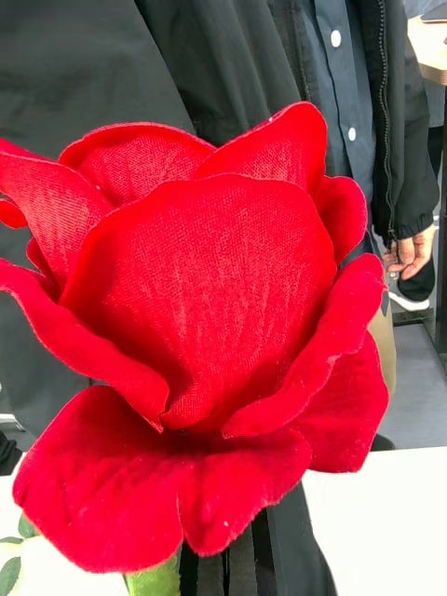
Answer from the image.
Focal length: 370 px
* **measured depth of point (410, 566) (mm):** 328
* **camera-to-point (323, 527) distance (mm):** 373
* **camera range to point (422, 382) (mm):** 1270
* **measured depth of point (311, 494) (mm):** 403
